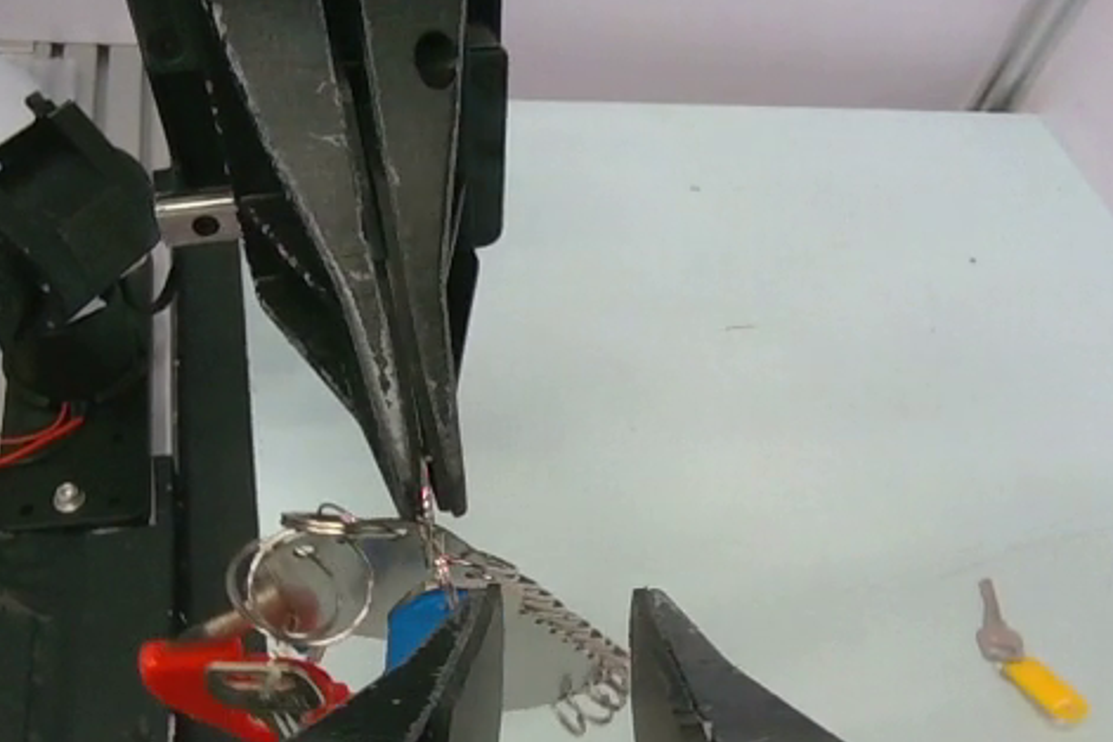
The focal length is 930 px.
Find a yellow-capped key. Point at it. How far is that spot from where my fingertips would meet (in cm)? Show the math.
Where the fingertips would meet: pixel (565, 606), depth ≈ 14.9 cm
Yellow-capped key: pixel (1000, 643), depth ≈ 50.7 cm
Forward = object depth − fingertip depth = 50.7 − 14.9 = 35.8 cm
Right of the fingertips ≈ 23.7 cm
Down from the fingertips ≈ 6.2 cm
Straight-line distance = √(forward² + right² + down²) = √(35.8² + 23.7² + 6.2²) = 43.4 cm
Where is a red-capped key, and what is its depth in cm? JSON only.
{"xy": [261, 698], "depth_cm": 18.3}
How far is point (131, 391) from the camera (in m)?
0.488
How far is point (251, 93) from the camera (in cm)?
15.4
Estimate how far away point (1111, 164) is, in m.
0.753
